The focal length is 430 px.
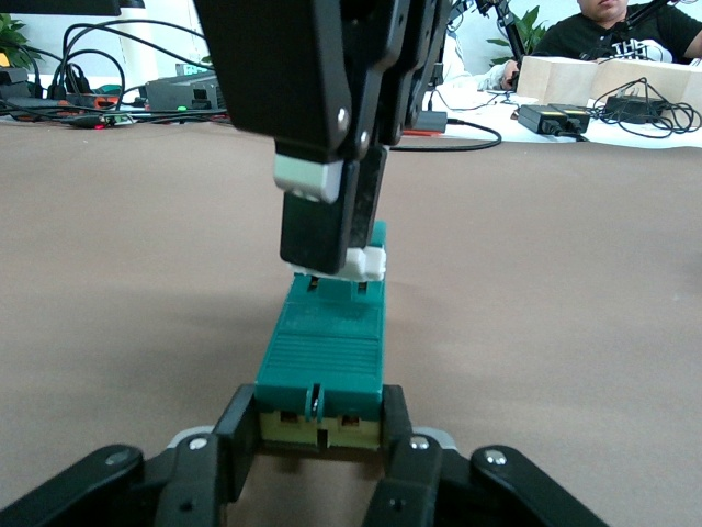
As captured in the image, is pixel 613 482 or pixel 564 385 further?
pixel 564 385

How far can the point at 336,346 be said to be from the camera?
0.157 meters

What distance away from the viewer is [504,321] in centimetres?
22.2

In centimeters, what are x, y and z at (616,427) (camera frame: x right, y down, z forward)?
(10.1, 6.1, 16.2)

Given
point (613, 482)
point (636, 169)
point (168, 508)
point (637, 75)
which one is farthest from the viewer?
point (637, 75)

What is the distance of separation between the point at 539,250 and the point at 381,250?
0.163 metres

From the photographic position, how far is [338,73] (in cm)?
10.9

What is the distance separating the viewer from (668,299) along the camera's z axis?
0.797ft

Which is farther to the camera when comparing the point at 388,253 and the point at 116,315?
the point at 388,253

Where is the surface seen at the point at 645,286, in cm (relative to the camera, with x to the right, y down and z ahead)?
(17.6, 1.1, 25.5)

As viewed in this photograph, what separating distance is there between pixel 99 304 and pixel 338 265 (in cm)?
15.3

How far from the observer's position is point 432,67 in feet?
0.588

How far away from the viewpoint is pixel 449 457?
0.119m

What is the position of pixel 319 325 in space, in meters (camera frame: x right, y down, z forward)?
(-0.014, 0.022, 0.168)

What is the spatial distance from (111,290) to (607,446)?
252 millimetres

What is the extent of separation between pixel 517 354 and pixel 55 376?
8.09 inches

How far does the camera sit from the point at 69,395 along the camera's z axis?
17.2 centimetres

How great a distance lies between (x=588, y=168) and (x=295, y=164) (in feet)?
1.501

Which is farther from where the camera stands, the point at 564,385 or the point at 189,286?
the point at 189,286

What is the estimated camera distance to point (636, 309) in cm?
23.3

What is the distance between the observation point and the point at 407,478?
97 mm

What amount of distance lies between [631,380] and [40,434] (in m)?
0.239

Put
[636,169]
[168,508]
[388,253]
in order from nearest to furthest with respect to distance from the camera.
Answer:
1. [168,508]
2. [388,253]
3. [636,169]
